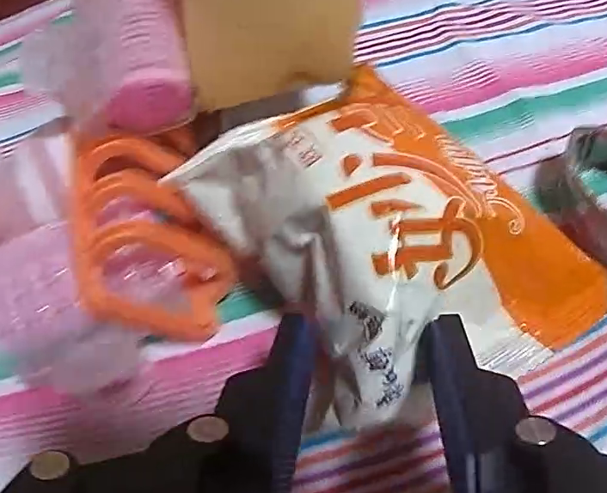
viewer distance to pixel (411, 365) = 0.115 m.
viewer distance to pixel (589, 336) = 0.145 m.
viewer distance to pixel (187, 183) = 0.144 m.
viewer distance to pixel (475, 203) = 0.123 m.
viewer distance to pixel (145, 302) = 0.146 m.
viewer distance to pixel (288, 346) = 0.109 m.
